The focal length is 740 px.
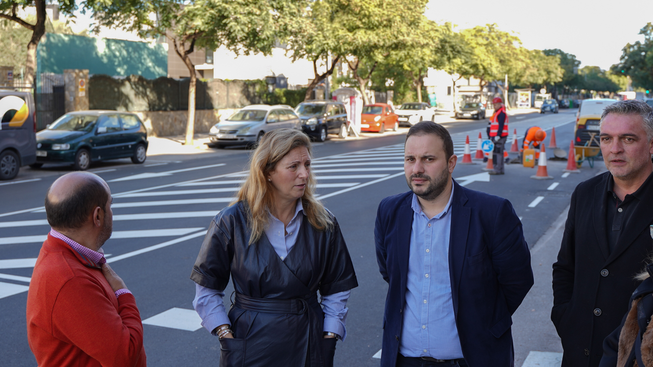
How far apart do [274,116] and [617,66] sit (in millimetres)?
60208

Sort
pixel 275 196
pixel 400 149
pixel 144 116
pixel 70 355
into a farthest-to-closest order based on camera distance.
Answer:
1. pixel 144 116
2. pixel 400 149
3. pixel 275 196
4. pixel 70 355

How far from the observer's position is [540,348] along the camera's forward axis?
18.2ft

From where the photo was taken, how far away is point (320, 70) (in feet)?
197

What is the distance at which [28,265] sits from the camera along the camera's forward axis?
8.33m

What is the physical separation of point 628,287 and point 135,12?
2410 cm

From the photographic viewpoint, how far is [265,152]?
3.13 meters

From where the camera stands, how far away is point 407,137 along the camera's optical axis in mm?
3124

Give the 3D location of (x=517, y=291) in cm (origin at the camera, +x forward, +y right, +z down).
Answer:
(299, 78, 44)

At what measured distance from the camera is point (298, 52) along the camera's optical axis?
3396cm

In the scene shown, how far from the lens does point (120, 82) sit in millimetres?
32524

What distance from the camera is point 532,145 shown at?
797 inches

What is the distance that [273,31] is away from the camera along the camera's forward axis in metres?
27.3

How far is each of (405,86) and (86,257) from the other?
5117 cm

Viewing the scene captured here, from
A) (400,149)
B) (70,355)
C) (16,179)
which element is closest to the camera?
(70,355)

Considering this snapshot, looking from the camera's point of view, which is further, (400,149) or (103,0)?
(400,149)

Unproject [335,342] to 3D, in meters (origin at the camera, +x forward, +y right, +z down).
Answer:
(3.04, 0.04, 0.64)

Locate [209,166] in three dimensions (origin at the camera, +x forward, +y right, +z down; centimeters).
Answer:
(2030, -316, -46)

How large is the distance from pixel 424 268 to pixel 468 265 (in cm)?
18

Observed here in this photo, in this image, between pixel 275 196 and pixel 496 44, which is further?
pixel 496 44

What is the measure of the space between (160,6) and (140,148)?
24.8 feet

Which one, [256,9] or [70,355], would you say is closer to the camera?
[70,355]

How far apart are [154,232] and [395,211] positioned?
7669 mm
